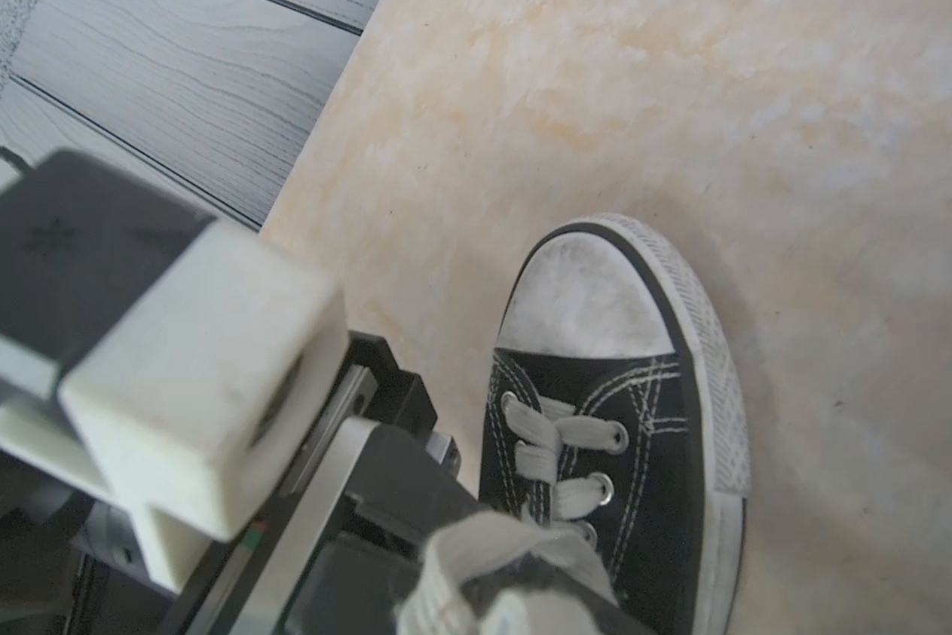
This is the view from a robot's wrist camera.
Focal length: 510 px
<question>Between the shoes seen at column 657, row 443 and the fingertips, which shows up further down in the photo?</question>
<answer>the fingertips</answer>
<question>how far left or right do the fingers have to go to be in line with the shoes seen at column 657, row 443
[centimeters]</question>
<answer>5.1 right</answer>
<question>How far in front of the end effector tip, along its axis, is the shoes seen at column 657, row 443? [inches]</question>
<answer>1.9</answer>
